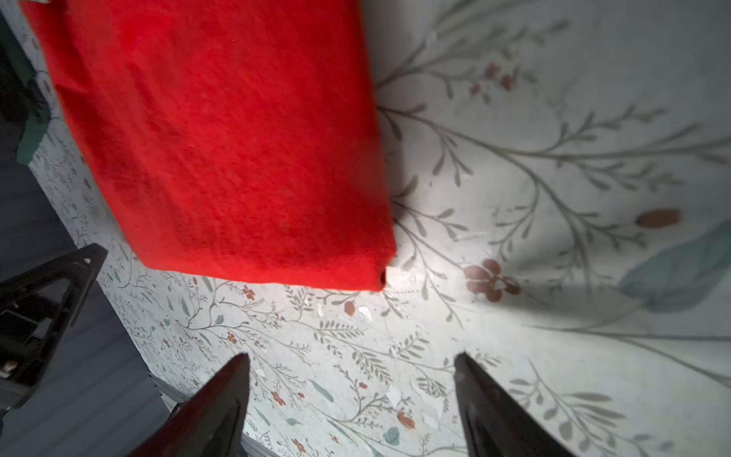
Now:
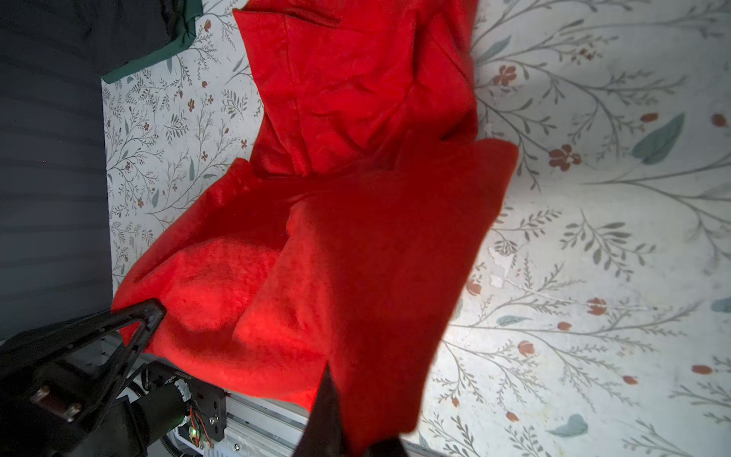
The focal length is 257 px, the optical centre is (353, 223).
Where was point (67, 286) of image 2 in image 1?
[98, 349]
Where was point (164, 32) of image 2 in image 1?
[3, 119]
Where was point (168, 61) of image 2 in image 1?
[45, 134]
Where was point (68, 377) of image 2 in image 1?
moved
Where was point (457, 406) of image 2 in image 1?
out of view
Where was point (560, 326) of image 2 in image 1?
out of view
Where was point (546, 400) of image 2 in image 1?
out of view
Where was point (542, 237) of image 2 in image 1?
hidden
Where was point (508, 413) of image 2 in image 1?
out of view
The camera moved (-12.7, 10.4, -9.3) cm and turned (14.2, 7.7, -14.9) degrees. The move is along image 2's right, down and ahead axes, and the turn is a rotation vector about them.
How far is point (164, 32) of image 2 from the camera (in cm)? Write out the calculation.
In image 1: (3, 119)
Lens distortion: small, but non-square pixels can throw off triangulation
Depth ≈ 34.9 cm
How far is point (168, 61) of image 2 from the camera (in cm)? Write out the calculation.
In image 1: (45, 134)
Lens distortion: small, but non-square pixels can throw off triangulation
Depth ≈ 40.8 cm
